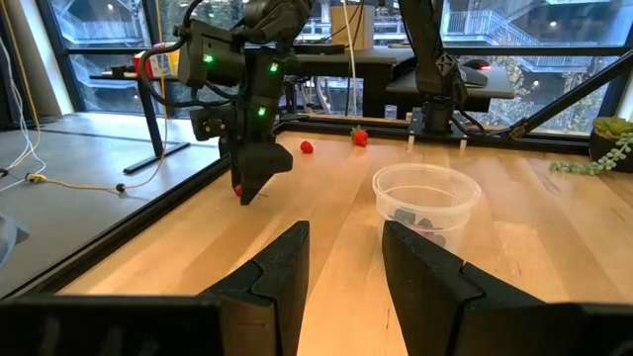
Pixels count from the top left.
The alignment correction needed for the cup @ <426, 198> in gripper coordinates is 117 mm right and 94 mm down.
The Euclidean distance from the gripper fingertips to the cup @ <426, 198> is 298 mm.
